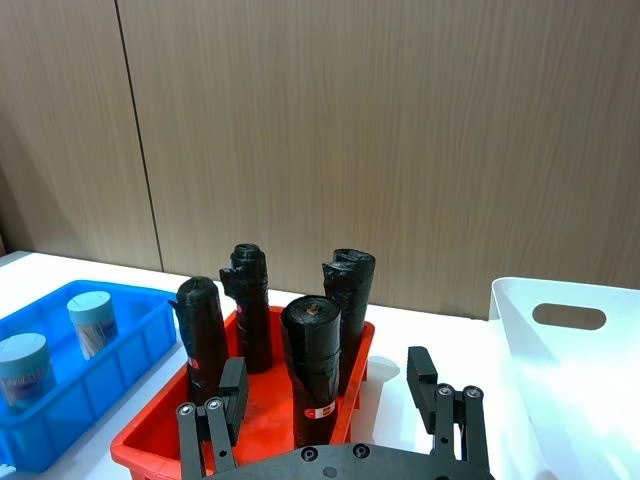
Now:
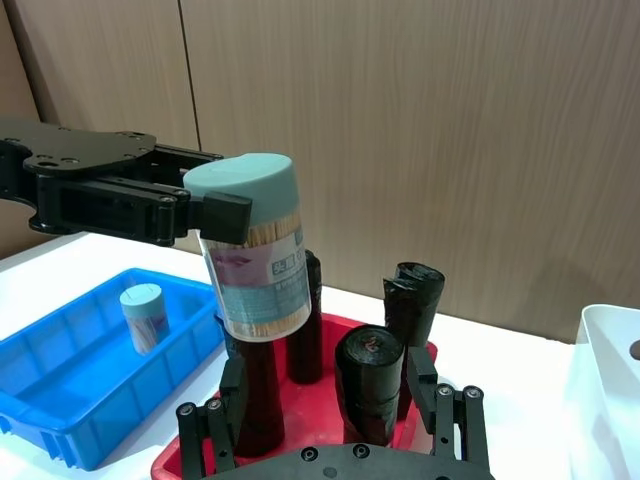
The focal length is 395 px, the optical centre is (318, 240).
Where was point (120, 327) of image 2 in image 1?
[67, 337]
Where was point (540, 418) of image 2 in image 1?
[467, 381]
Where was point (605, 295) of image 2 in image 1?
[514, 274]
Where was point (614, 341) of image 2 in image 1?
[519, 308]
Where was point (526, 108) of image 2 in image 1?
[436, 115]
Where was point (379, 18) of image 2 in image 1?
[308, 40]
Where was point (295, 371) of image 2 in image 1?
[246, 361]
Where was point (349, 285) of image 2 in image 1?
[295, 286]
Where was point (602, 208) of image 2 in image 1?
[503, 198]
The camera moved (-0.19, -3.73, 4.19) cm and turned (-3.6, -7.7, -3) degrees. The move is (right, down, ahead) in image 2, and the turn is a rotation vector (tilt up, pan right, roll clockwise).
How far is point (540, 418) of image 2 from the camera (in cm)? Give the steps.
Match in image 1: (467, 381)
Lens distortion: small
Without the rotation = (467, 381) rotated by (3.6, 7.7, 3) degrees = (520, 370)
Shift in y = 370 − 418 = -48 px
Pixels from centre = 370 − 240 = 130 px
Depth = (focal length × move down − pixels from centre × move ahead) / shift = (395 × (-3.73) − 130 × 4.19) / (-48) = (-1473.35 − 544.7) / (-48) = -2018.05 / (-48) = 42.0 cm
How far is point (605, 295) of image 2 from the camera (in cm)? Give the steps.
Match in image 1: (514, 274)
Lens distortion: small
Without the rotation = (514, 274) rotated by (3.6, 7.7, 3) degrees = (583, 263)
Shift in y = 263 − 295 = -32 px
Pixels from centre = 263 − 240 = 23 px
Depth = (focal length × move down − pixels from centre × move ahead) / shift = (395 × (-3.73) − 23 × 4.19) / (-32) = (-1473.35 − 96.37) / (-32) = -1569.72 / (-32) = 49.1 cm
